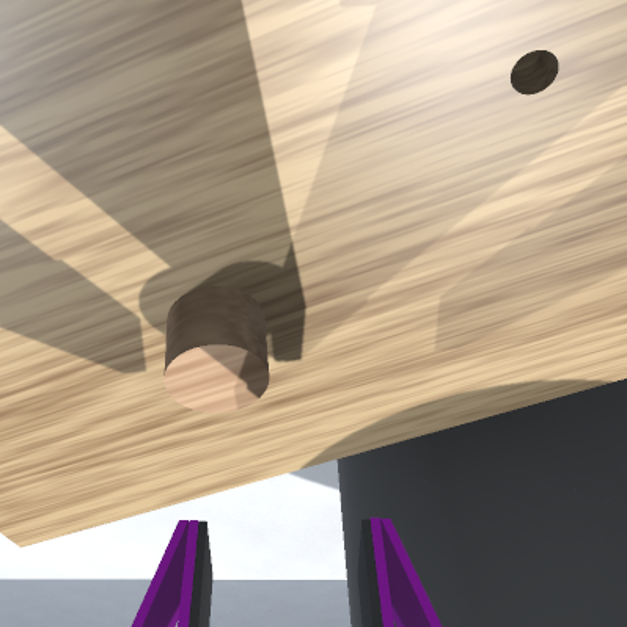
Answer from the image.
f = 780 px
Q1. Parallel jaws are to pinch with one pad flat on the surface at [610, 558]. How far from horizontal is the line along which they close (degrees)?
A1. 2

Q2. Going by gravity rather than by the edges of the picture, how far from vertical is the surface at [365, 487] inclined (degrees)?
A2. 3

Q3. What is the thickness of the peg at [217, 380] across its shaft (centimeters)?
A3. 1.7

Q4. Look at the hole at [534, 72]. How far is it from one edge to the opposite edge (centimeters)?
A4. 0.7

